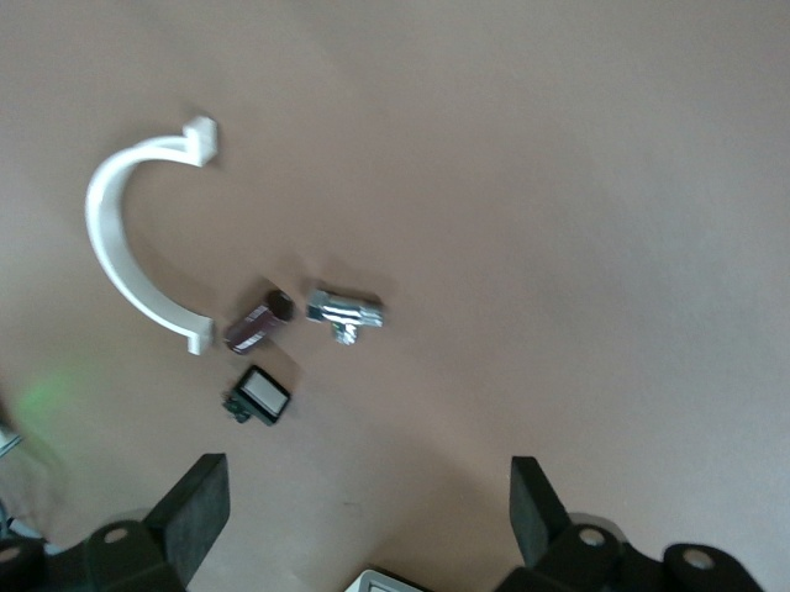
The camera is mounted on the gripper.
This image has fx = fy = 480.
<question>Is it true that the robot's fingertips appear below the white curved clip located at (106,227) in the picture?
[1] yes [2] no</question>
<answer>1</answer>
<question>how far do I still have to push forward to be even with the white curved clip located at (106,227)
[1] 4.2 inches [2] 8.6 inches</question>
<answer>2</answer>
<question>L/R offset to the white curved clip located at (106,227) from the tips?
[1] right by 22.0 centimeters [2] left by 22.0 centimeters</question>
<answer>2</answer>
